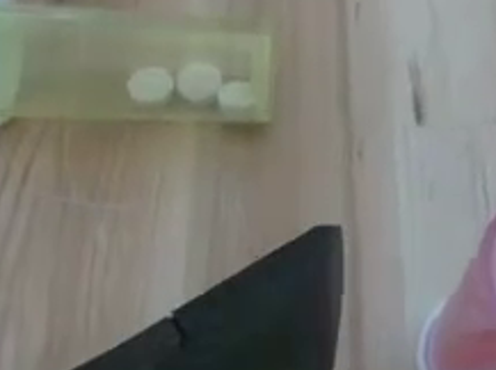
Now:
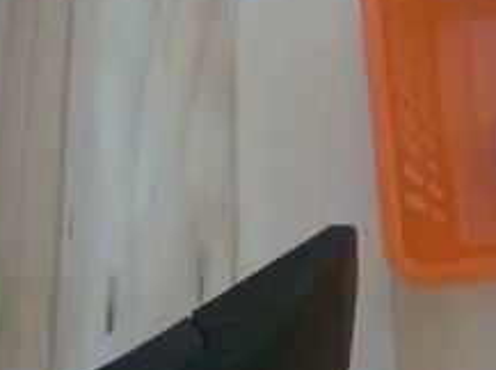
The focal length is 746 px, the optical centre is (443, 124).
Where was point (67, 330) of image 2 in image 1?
[365, 118]
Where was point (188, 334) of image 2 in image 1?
on the gripper
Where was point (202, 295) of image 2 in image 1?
out of view
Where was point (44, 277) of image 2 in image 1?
[330, 59]
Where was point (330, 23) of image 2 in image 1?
out of view
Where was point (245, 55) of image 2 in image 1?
out of view
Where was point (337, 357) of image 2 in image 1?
on the gripper
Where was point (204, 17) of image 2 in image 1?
out of view
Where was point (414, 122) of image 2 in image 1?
out of view
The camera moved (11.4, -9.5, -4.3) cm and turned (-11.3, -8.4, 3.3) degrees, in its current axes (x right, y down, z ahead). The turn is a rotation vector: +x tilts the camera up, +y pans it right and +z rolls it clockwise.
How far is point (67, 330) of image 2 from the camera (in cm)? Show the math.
In image 1: (365, 118)
Lens distortion: small
Without the rotation = (365, 118) rotated by (11.3, 8.4, -3.3) degrees = (470, -30)
Parallax in x = 470 - 67 = 403 px
Pixels from centre = 470 - 443 = 27 px
Depth = (focal length * move right - pixels from centre * move ahead) / parallax = (746 * 11.4 - 27 * (-4.3)) / 403 = (8504.4 - (-116.1)) / 403 = 8620.5 / 403 = 21.4 cm
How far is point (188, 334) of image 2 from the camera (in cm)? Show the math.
In image 1: it moves with the camera, so can't triangulate
Depth by eye: about 7.1 cm
